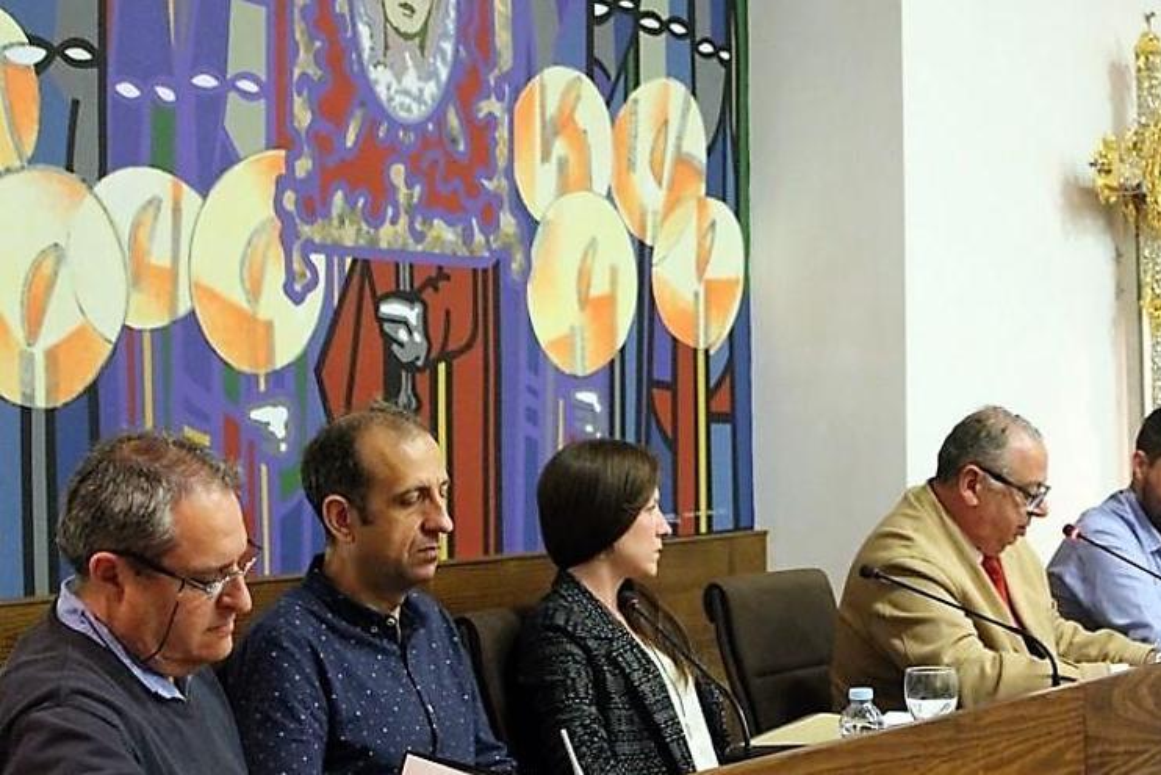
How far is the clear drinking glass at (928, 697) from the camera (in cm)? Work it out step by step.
Endpoints: (903, 693), (960, 693)
Real span ≈ 9.4 cm
Span in pixels = 960 − 903 = 57 px
Focal length ≈ 1940 px
Depth = focal length × real span ÷ span in pixels = 1940 × 9.4 ÷ 57 = 319.9 cm
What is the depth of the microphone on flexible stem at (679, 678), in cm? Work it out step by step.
Endpoints: (640, 582), (726, 762)
Real span ≈ 35.6 cm
Span in pixels = √((726 − 640)² + (762 − 582)²) = 199 px
Depth = focal length × real span ÷ span in pixels = 1940 × 35.6 ÷ 199 = 347.1 cm
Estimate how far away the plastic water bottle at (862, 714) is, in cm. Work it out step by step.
Endpoints: (861, 686), (861, 733)
Real span ≈ 7.6 cm
Span in pixels = 733 − 686 = 47 px
Depth = focal length × real span ÷ span in pixels = 1940 × 7.6 ÷ 47 = 313.7 cm
